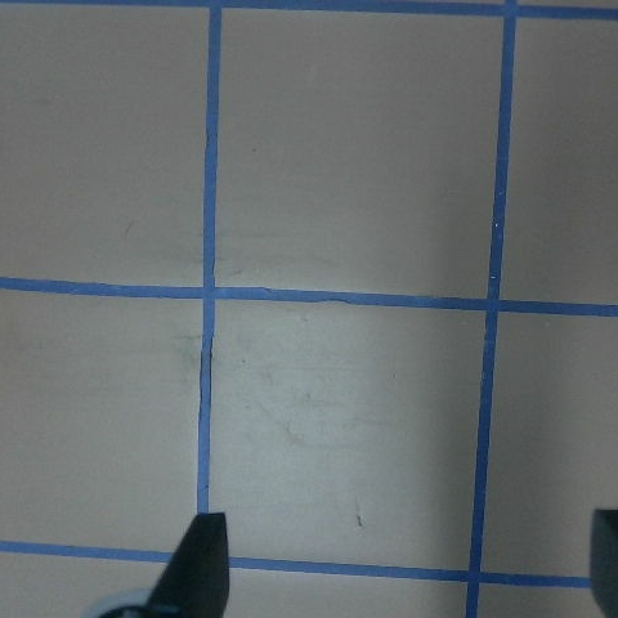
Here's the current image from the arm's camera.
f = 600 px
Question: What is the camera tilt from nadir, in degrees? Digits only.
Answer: 8

